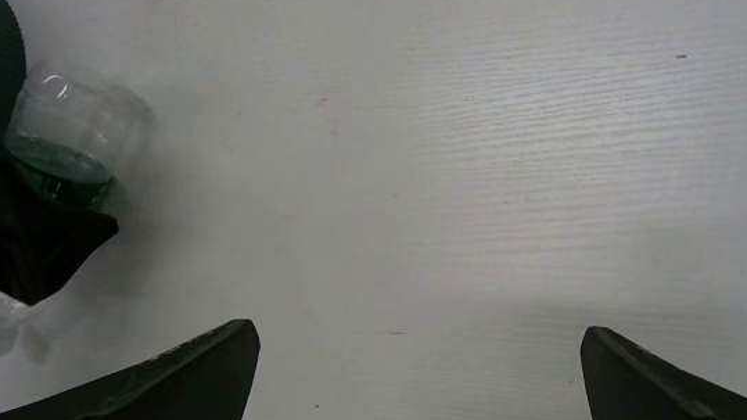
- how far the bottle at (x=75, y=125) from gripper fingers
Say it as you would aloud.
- Forty-one centimetres
